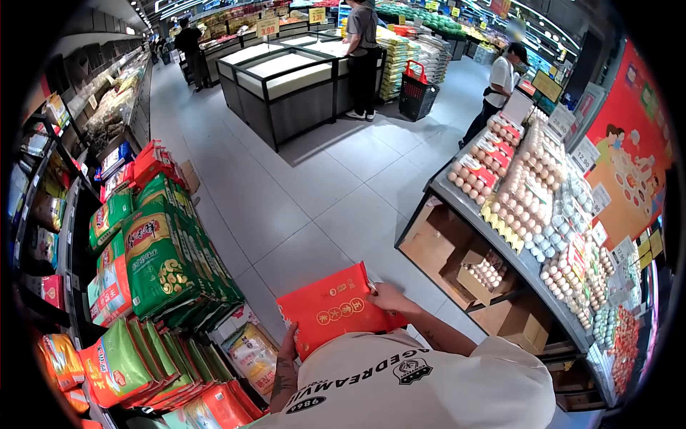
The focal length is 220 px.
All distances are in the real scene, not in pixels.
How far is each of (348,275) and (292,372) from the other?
1.148ft

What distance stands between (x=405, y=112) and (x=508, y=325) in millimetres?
2544

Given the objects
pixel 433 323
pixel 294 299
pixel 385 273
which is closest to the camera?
pixel 433 323

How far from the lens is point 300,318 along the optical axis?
25.13 inches

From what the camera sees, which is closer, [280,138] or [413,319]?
[413,319]

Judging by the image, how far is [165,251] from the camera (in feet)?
2.386

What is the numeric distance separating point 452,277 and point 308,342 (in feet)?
3.722

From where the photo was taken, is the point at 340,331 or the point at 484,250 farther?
the point at 484,250

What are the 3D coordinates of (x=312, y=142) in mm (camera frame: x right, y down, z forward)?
(-332, -779, 2139)

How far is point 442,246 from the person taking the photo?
1.539 meters

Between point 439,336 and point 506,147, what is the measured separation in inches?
44.35

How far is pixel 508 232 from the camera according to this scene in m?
0.806

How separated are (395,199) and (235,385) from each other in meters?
1.817

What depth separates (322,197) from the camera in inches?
71.63

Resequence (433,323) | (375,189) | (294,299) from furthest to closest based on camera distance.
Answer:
(375,189), (294,299), (433,323)

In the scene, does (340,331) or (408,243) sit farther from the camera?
(408,243)

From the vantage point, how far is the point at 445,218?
1.717m

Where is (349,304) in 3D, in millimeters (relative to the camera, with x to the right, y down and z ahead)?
(13, 259, 627)

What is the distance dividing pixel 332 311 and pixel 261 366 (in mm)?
876

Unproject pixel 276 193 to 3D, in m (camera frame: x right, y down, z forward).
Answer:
(-0.578, -0.208, 1.788)

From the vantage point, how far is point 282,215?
1.750 m

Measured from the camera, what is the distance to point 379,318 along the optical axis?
23.26 inches

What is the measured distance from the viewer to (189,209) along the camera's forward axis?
4.879 feet
